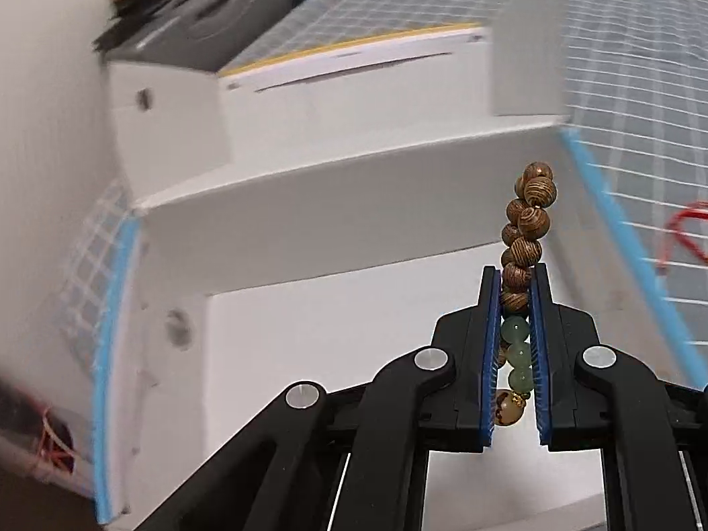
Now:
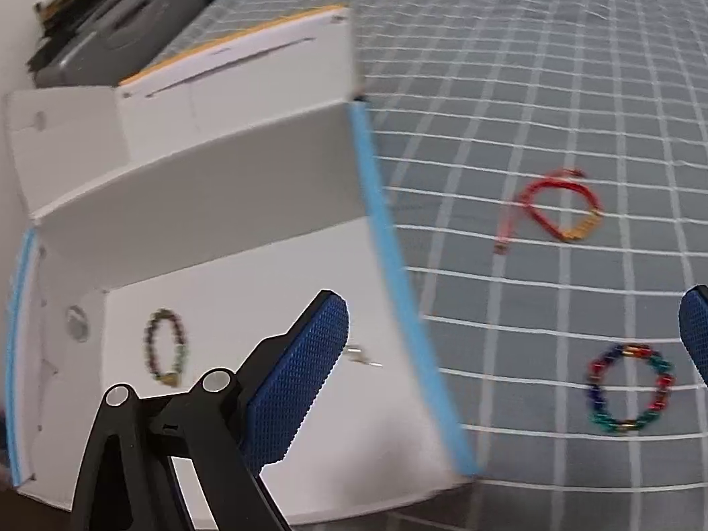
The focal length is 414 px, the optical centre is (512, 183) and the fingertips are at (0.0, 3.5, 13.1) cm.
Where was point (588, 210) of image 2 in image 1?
out of view
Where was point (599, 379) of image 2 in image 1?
out of view
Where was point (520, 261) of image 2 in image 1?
[678, 281]
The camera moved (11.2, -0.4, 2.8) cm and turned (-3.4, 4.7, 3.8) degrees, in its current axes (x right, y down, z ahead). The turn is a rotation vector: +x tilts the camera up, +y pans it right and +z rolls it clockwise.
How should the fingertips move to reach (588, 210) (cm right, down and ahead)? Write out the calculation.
In image 1: out of view, so can't triangulate
Depth by eye: about 34.8 cm
Right of the camera = (x - centre x) * depth / focal length = (588 - 512) * 34.8 / 414 = 6.4 cm
Down from the camera = (y - centre y) * depth / focal length = (210 - 183) * 34.8 / 414 = 2.3 cm
From the fingertips = (right, down, depth) - fingertips = (6.4, 2.3, 34.8) - (0.0, 3.5, 13.1) = (6.4, -1.2, 21.7) cm
Would closing now pinch that exact spot? no
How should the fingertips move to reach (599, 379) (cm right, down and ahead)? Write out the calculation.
In image 1: out of view, so can't triangulate
Depth by eye: about 25.5 cm
Right of the camera: about 5.9 cm
Down from the camera: about 13.3 cm
From the fingertips = (right, down, depth) - fingertips = (5.9, 13.3, 25.5) - (0.0, 3.5, 13.1) = (5.9, 9.8, 12.4) cm
Would closing now pinch that exact spot? no
